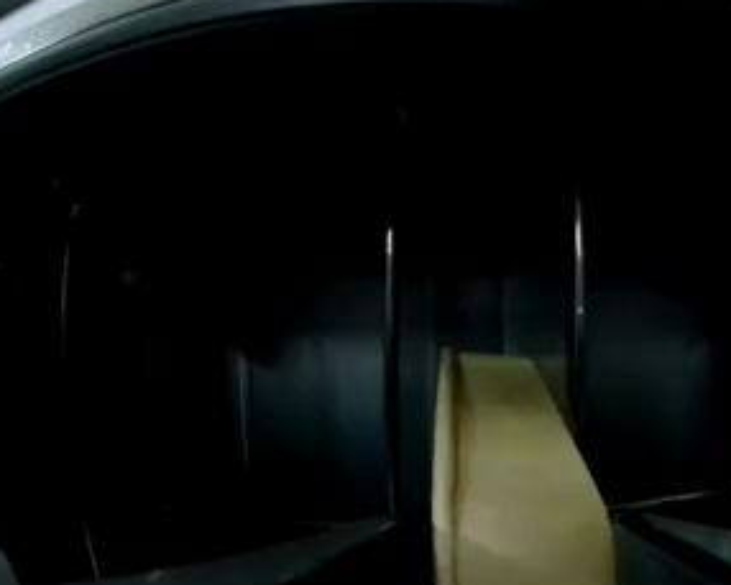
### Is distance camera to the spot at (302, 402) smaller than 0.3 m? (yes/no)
no

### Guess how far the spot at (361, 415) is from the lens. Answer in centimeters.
Depth: 38.7 cm.

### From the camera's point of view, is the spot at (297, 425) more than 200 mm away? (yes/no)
yes

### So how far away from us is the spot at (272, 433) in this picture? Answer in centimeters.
Maybe 41.6 cm.

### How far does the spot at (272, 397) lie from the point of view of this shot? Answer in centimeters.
Close to 41.7 cm.

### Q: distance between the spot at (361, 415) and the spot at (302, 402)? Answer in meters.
Roughly 0.063 m.

